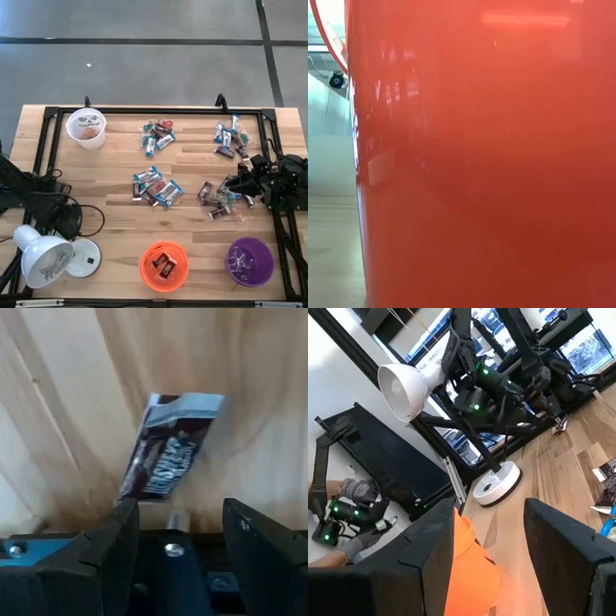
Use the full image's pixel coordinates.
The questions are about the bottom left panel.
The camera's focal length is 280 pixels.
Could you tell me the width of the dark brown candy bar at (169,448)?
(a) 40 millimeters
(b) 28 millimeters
(b) 28 millimeters
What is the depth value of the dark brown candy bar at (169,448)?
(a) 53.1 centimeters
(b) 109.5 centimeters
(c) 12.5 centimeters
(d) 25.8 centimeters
(c) 12.5 centimeters
